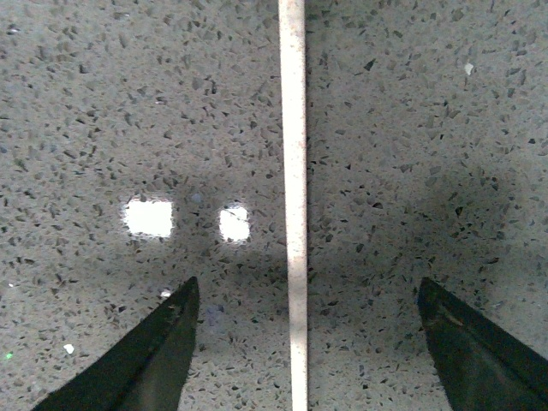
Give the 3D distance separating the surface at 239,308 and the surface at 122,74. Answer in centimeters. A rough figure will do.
about 8 cm

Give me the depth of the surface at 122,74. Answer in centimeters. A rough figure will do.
about 10 cm

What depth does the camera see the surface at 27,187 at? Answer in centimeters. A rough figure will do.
about 11 cm

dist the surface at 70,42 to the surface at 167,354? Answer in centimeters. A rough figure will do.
about 9 cm

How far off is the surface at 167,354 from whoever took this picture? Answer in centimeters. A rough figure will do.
about 7 cm

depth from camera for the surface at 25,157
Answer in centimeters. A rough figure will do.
about 10 cm

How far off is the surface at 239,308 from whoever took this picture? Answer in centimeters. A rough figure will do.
about 11 cm

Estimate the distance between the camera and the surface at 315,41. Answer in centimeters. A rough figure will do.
about 10 cm

